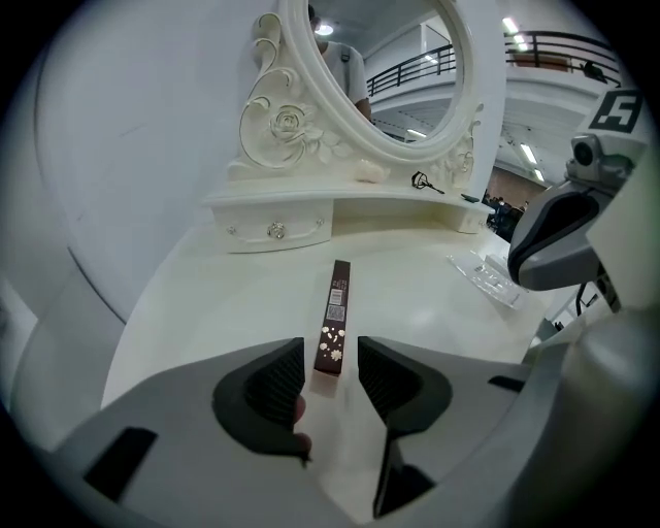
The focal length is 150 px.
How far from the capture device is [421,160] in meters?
0.310

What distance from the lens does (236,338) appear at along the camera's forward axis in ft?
0.396

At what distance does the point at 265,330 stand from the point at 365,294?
113 millimetres

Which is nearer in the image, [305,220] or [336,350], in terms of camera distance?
[336,350]

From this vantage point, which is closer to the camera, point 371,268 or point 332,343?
point 332,343

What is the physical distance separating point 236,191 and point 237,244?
0.076 m

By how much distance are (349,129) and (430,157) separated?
9.09 inches

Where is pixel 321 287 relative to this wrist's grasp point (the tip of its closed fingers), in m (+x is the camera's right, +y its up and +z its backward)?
(-0.018, 0.026, -0.071)

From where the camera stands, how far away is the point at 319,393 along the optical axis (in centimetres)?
9.4

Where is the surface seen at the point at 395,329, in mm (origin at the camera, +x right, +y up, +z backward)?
(64, -65, -140)

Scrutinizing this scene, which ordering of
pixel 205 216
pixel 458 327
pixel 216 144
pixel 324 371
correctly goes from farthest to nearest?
1. pixel 205 216
2. pixel 216 144
3. pixel 458 327
4. pixel 324 371

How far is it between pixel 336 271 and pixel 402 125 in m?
0.404

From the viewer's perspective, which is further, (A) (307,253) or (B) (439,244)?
(B) (439,244)

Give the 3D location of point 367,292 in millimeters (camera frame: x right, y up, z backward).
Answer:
(44, -34, -178)

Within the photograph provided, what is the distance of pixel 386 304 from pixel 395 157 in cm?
32.2

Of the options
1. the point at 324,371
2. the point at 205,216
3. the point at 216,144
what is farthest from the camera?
the point at 205,216

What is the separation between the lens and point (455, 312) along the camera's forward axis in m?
0.155

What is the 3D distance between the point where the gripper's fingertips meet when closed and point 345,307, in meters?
0.029

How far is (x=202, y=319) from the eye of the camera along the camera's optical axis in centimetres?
12.9

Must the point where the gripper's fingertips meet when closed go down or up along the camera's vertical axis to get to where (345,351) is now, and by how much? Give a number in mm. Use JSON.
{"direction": "down", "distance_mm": 21}

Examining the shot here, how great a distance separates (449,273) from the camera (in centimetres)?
21.6

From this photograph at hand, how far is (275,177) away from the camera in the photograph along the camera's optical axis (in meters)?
0.262

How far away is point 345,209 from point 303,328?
283 mm

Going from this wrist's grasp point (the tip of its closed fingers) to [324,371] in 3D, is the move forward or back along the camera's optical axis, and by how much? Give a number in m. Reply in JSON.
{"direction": "back", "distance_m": 0.018}

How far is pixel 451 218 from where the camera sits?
0.379m

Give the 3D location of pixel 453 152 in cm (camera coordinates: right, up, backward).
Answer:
(35.5, 32.3, -32.2)

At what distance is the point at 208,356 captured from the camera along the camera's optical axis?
0.103 m
